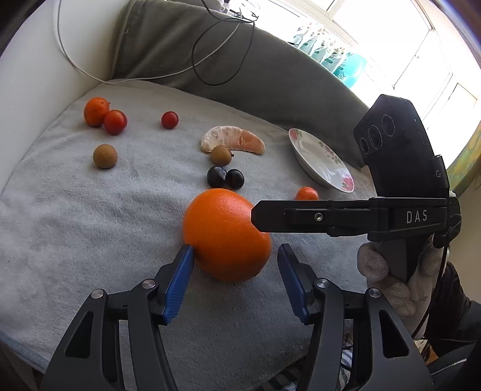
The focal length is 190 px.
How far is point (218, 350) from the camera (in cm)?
10.4
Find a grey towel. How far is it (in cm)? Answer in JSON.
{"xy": [79, 227], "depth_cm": 10.8}
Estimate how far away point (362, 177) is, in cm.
51.5
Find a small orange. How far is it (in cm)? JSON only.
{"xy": [97, 107], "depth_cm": 16.1}
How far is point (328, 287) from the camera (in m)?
0.07
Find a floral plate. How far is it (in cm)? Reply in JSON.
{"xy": [314, 156], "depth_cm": 39.0}
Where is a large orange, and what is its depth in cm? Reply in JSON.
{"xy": [231, 250], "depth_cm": 11.3}
